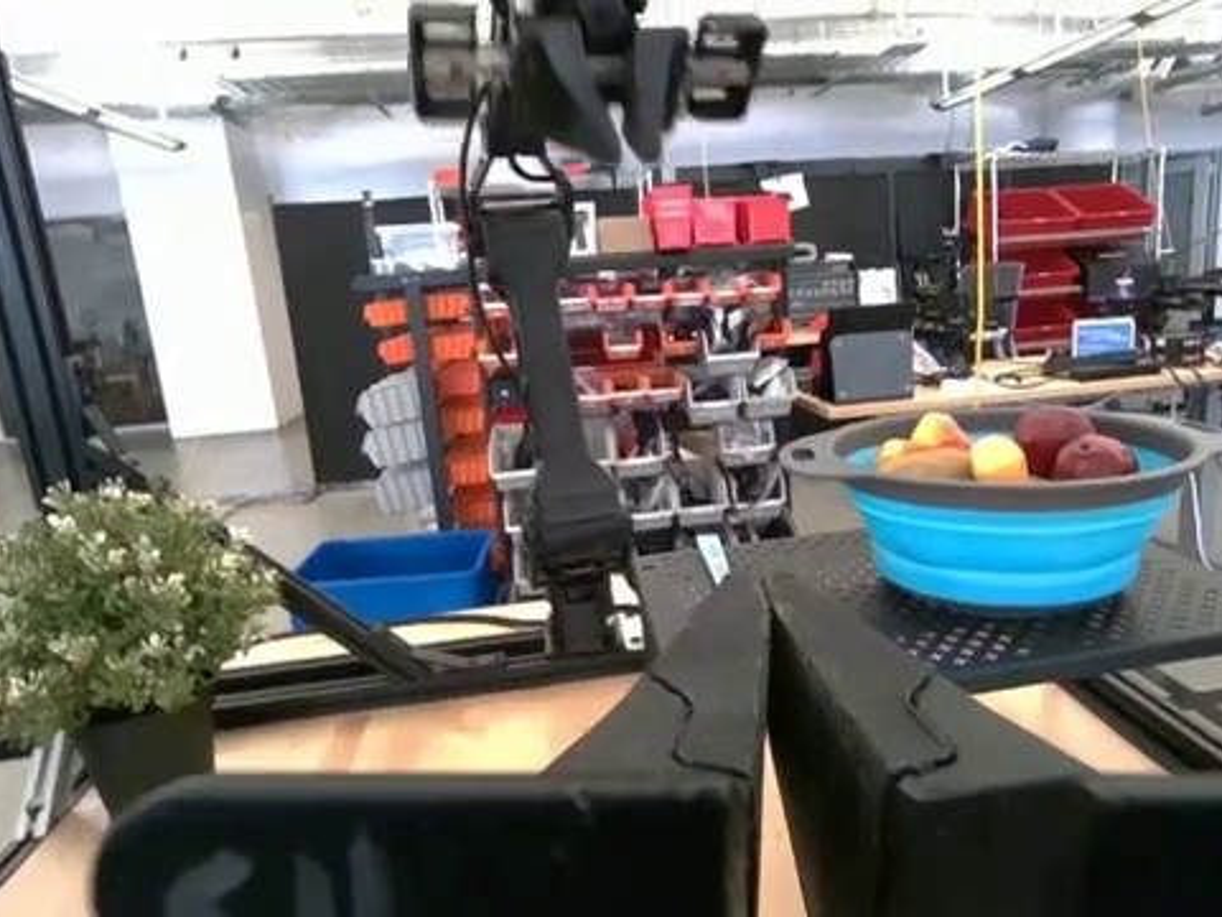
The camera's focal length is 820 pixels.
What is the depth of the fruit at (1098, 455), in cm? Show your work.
Actual span: about 4.1 cm
Opposite edges: (1056, 458), (1135, 453)
Span in pixels = sqrt((1135 - 1056)^2 + (458 - 453)^2) = 79 px
Distance = focal length * actual span / span in pixels = 820 * 4.1 / 79 = 42.6 cm
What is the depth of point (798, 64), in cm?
487.7
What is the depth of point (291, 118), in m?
4.78
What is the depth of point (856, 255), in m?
5.07
